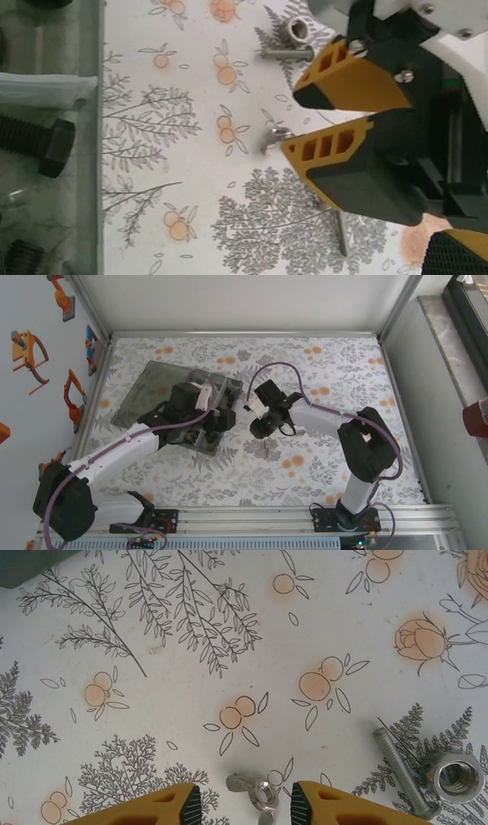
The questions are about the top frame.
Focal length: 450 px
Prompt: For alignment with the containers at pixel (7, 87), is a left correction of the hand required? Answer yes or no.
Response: yes

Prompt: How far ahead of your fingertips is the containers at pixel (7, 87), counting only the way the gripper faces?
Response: about 3.6 inches

